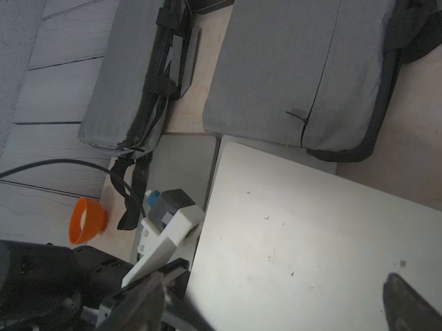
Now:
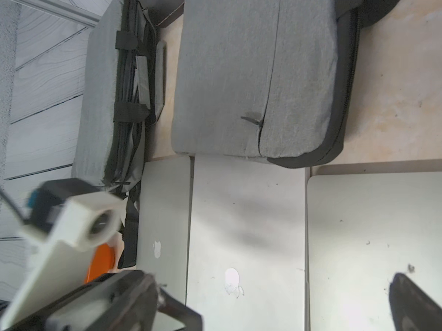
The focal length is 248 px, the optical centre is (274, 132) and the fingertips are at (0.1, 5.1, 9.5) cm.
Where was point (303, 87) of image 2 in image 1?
[348, 99]
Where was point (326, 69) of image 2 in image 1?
[369, 89]
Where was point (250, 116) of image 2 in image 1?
[295, 113]
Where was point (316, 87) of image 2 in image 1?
[359, 101]
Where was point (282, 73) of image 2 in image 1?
[330, 84]
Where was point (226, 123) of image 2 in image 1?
[269, 114]
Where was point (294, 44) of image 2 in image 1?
[344, 63]
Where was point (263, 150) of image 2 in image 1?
[305, 142]
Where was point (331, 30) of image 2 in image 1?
[378, 60]
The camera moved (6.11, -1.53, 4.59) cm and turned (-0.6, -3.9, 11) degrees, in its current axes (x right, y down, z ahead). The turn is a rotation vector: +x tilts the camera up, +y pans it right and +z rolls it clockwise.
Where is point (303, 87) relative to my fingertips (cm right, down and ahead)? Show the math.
In image 1: (348, 99)
Lens distortion: small
Without the rotation = (348, 99) rotated by (0.6, 3.9, -11) degrees = (359, 80)
Parallax in x = 359 − 303 = 56 px
Pixels from centre = 359 − 274 = 85 px
Depth = (focal length × move right − pixels from centre × move ahead) / parallax = (248 × 6.11 − 85 × 4.59) / 56 = (1515.28 − 390.15) / 56 = 1125.13 / 56 = 20.1 cm
Right of the camera ≈ 2.4 cm
Down from the camera ≈ -3.4 cm
Offset = (right, down, depth) − fingertips = (2.4, -3.4, 20.1) − (0.1, 5.1, 9.5) = (2.3, -8.5, 10.6) cm
Between the fingers? no
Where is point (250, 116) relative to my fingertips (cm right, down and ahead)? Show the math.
In image 1: (295, 113)
Lens distortion: small
Without the rotation = (295, 113) rotated by (0.6, 3.9, -11) degrees = (308, 105)
Parallax in x = 308 − 250 = 58 px
Pixels from centre = 308 − 274 = 34 px
Depth = (focal length × move right − pixels from centre × move ahead) / parallax = (248 × 6.11 − 34 × 4.59) / 58 = (1515.28 − 156.06) / 58 = 1359.22 / 58 = 23.4 cm
Right of the camera = (x − centre x) × depth / focal length = (250 − 274) × 23.4 / 248 = -2.3 cm
Down from the camera = (y − centre y) × depth / focal length = (116 − 132) × 23.4 / 248 = -1.5 cm
Offset = (right, down, depth) − fingertips = (-2.3, -1.5, 23.4) − (0.1, 5.1, 9.5) = (-2.4, -6.6, 13.9) cm
Between the fingers? no
